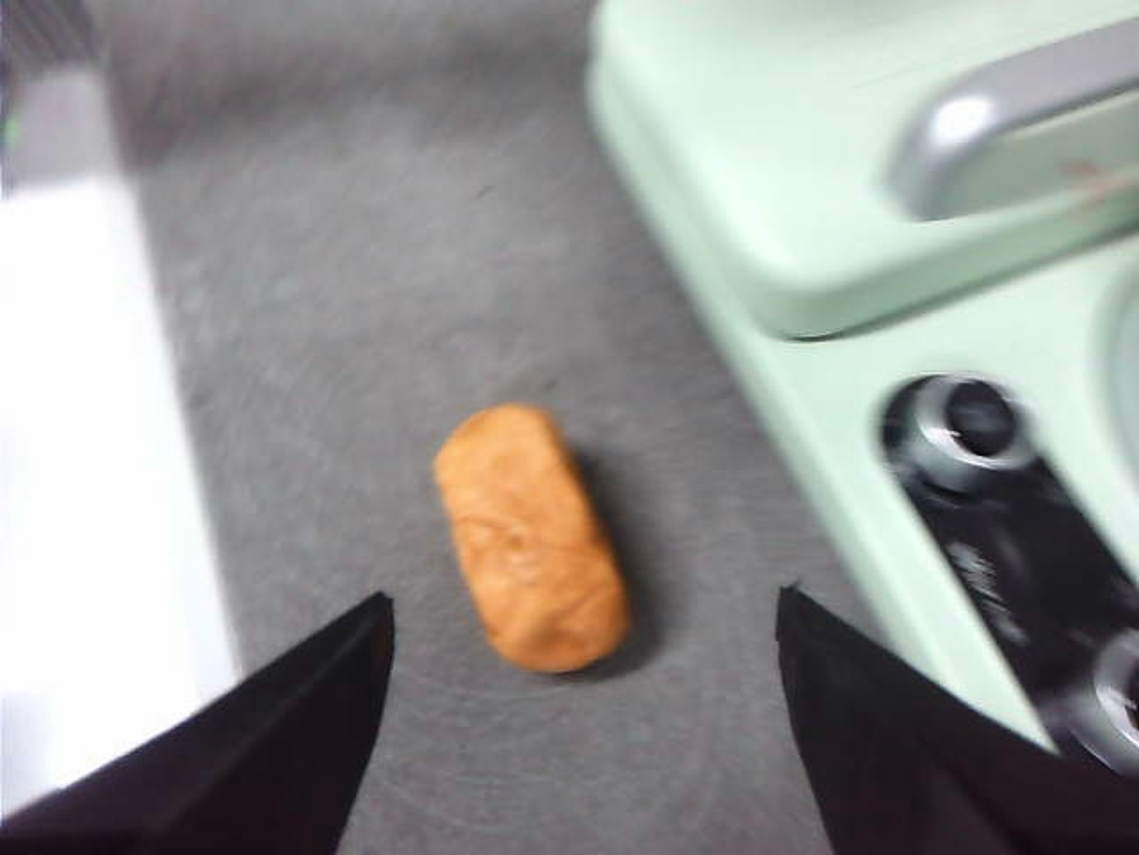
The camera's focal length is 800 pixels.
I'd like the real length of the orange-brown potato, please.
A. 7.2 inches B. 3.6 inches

B

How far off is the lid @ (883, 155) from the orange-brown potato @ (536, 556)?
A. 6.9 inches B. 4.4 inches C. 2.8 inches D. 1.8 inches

A

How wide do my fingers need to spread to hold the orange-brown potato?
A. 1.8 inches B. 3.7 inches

A

